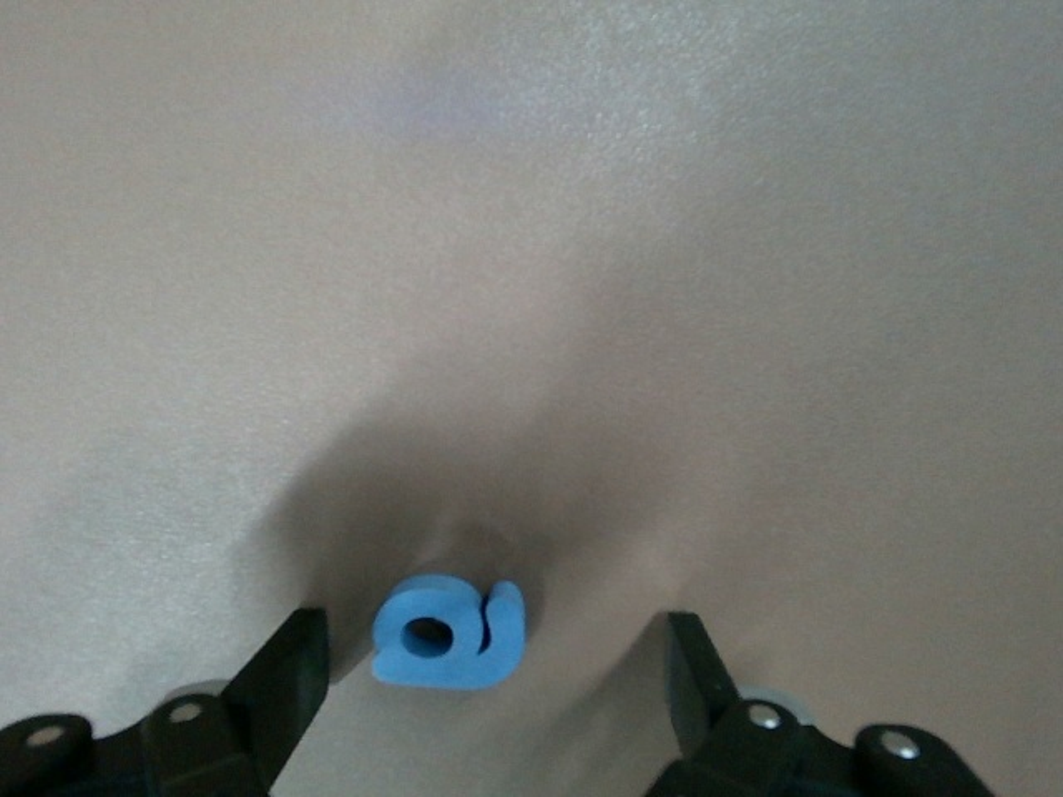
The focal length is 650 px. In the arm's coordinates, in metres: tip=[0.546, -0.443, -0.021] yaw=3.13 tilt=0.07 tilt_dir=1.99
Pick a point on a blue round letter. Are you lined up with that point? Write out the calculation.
Blue round letter: pixel (449, 631)
Spot straight below the gripper: (496, 648)
Error right in the picture ≈ -0.010 m
Error up in the picture ≈ 0.014 m
Picture right, in the arm's axes = (cos(yaw), sin(yaw)) = (cos(3.13), sin(3.13)) = (-1.000, 0.012)
Picture up, in the arm's axes = (-sin(yaw), cos(yaw)) = (-0.012, -1.000)
Move = error right × picture right + error up × picture up = -0.010 × (-1.000, 0.012) + 0.014 × (-0.012, -1.000) = (0.010, -0.014) m
Target = tip + move = (0.546, -0.443) + (0.010, -0.014) = (0.556, -0.457) m
Distance to move = √(0.010² + (-0.014)²) = 0.017 m
Lined up (within 0.02 m)? 0.017 < 0.02, so yes
